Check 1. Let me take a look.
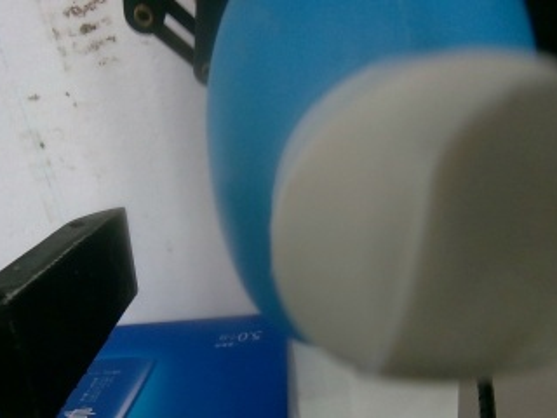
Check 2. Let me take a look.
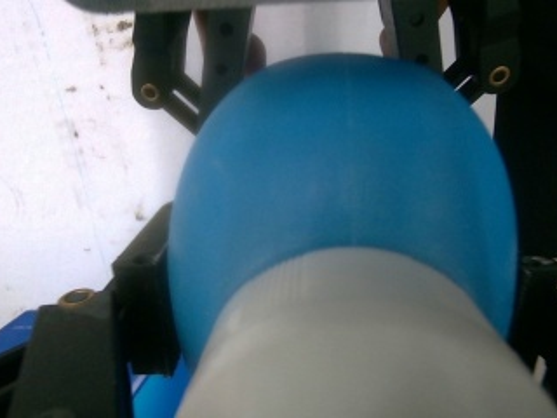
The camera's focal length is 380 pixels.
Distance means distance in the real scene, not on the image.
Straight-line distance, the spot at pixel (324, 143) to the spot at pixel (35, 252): 32.5 centimetres.
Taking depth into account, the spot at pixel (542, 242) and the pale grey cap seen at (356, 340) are 40.3 centimetres apart.
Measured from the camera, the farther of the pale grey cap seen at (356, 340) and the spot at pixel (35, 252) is the spot at pixel (35, 252).
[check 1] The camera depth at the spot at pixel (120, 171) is 26.9 centimetres.
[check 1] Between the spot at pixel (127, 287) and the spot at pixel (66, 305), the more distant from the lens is the spot at pixel (127, 287).
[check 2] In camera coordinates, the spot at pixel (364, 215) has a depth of 7.4 centimetres.
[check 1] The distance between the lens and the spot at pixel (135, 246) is 28.8 centimetres.
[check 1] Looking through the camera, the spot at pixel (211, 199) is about 27.5 centimetres away.
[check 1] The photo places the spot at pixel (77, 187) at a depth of 27.4 centimetres.
